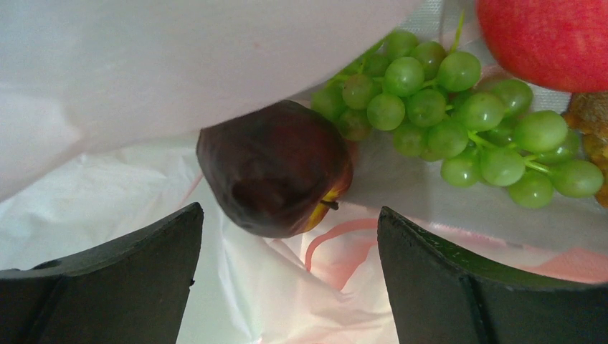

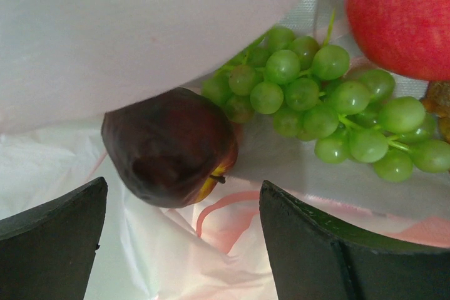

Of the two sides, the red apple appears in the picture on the right.
